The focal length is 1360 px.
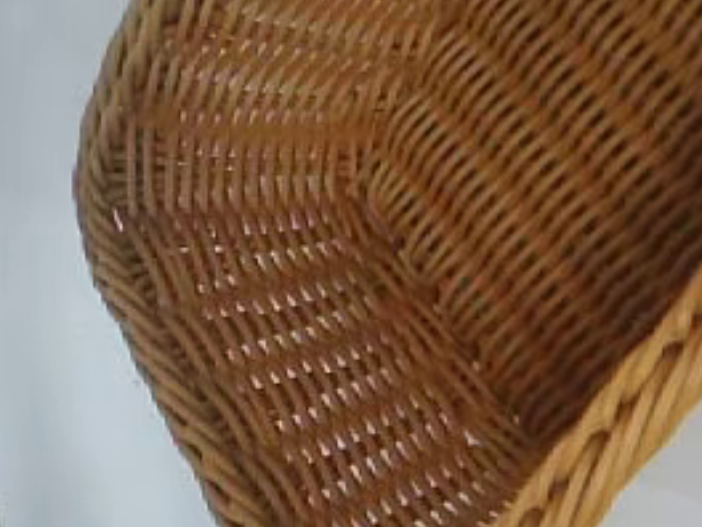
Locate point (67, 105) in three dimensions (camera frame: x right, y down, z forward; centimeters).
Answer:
(-11.5, -6.5, 58.5)

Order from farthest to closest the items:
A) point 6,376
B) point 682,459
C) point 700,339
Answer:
point 6,376 > point 682,459 > point 700,339

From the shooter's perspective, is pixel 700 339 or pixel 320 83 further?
pixel 320 83

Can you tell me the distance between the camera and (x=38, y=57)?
601mm

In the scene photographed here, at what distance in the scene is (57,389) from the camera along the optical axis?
61.2 centimetres

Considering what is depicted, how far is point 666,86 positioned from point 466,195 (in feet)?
0.241

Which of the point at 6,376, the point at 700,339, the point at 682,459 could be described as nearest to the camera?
the point at 700,339

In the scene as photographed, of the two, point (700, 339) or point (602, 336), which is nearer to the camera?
point (700, 339)

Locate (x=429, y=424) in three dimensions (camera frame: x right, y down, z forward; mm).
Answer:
(22, 44, 370)

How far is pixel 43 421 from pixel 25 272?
0.218 feet

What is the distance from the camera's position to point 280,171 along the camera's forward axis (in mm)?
392

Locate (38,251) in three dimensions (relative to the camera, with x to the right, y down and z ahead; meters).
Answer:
(-0.133, -0.005, 0.615)

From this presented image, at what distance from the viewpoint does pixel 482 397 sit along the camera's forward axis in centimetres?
37.4

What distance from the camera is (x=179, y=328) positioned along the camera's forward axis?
14.25 inches

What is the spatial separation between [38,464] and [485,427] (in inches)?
12.46

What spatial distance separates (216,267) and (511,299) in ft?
0.264

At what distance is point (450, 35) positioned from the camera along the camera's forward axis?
1.233ft

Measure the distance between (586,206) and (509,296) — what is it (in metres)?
0.037

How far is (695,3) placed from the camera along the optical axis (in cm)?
31.6

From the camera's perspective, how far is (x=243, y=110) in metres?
0.377

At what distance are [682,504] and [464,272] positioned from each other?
0.090m

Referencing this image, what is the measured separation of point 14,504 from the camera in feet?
2.135

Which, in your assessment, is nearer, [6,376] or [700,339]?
[700,339]
